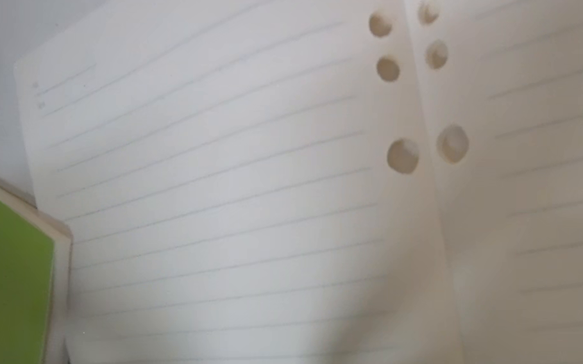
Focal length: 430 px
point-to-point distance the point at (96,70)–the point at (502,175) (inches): 5.2
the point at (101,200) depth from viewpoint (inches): 6.4
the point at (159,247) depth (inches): 5.8
